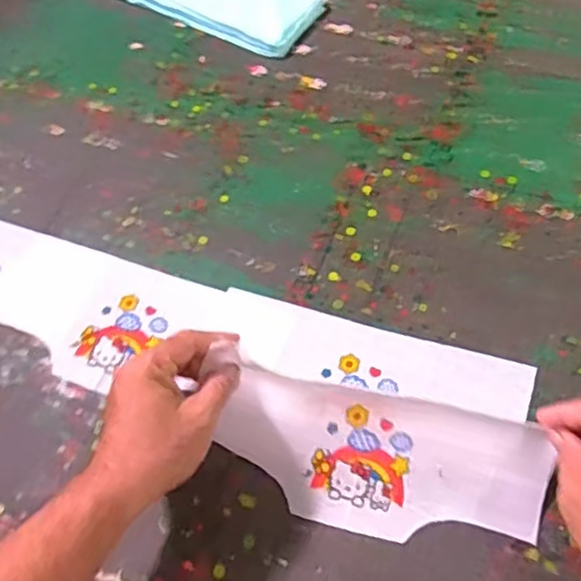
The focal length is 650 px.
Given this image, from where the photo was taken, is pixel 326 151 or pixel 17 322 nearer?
pixel 17 322

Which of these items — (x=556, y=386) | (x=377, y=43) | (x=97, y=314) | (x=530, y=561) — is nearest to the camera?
(x=530, y=561)

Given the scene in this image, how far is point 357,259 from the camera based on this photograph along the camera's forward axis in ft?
2.125

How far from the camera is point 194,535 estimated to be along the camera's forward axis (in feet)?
1.732

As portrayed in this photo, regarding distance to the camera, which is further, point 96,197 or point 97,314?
point 96,197

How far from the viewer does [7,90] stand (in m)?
0.794

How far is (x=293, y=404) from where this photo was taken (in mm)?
537

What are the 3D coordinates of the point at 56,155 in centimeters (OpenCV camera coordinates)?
(-26.5, -15.3, 74.0)

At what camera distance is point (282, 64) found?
0.787 metres

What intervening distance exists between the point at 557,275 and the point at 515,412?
150mm

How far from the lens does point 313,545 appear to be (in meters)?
0.519

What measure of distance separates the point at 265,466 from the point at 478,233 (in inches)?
12.22

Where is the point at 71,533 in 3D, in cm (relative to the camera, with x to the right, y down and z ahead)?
(-14.0, 15.5, 41.8)

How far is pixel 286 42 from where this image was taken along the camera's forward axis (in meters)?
0.792

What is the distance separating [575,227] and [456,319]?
0.523ft

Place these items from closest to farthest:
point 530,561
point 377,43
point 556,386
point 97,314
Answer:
1. point 530,561
2. point 556,386
3. point 97,314
4. point 377,43

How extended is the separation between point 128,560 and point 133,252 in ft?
0.973

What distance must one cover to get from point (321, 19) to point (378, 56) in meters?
0.099

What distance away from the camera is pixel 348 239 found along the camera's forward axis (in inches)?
25.94

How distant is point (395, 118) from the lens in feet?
2.404

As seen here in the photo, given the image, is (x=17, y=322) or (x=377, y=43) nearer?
(x=17, y=322)

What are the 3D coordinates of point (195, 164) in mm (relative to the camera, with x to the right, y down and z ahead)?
(-104, -139, 720)

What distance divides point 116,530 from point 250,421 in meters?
0.137
